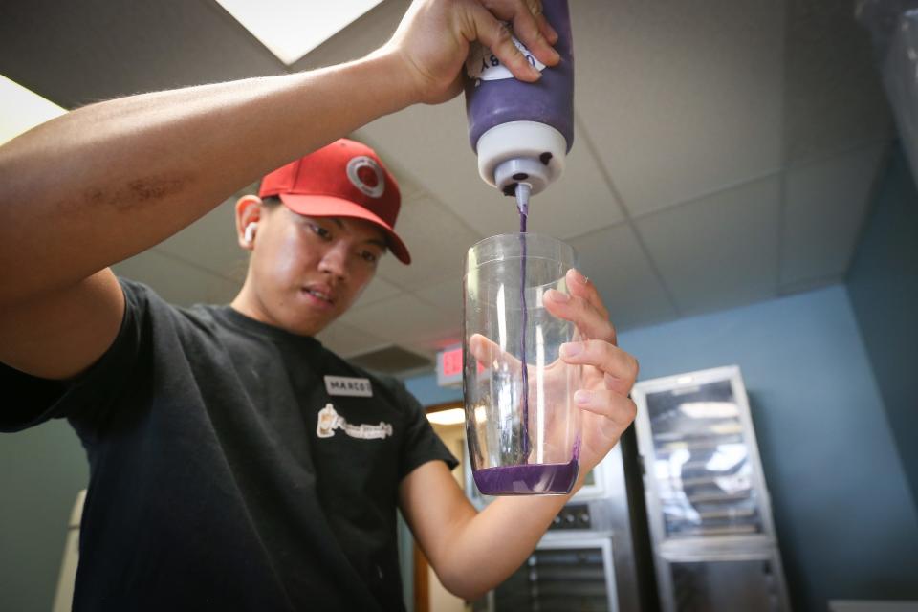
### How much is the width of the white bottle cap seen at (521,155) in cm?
6.3 centimetres

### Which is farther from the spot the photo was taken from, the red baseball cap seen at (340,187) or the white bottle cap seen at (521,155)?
the red baseball cap

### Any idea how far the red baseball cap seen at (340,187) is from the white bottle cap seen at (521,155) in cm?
35.3 centimetres

